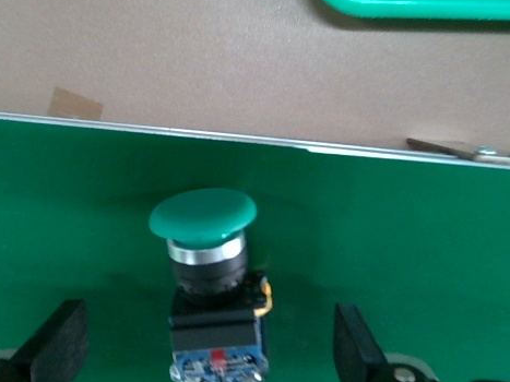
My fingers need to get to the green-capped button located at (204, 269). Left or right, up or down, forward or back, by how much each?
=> The move is 0.1 inches left, 0.9 inches up and 0.4 inches back.
